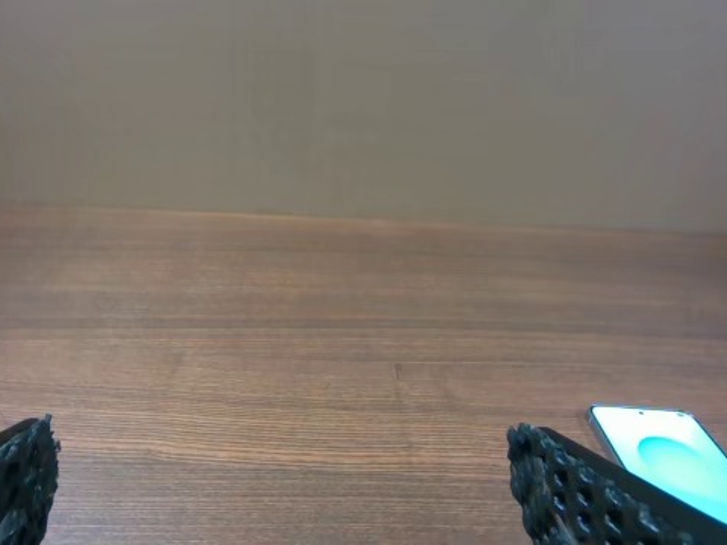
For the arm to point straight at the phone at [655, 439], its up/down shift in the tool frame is 167 mm down.
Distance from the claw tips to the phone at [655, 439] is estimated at 337 mm.
